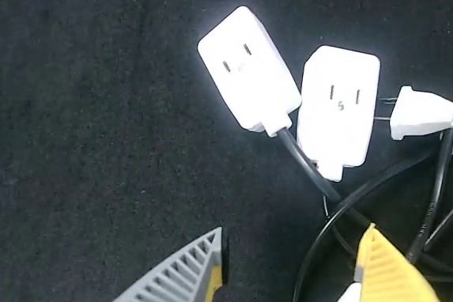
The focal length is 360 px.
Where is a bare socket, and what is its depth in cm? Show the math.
Position in the image: (247, 69)
Endpoints: (220, 23), (282, 127)
Apparent size = sqrt((282 - 220)^2 + (127 - 23)^2) = 121 px
True size: about 5.4 cm
Depth = focal length * true size / apparent size = 360 * 5.4 / 121 = 16.1 cm
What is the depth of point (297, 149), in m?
0.154
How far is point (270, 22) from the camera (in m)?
0.183
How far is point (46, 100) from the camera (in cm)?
17.8
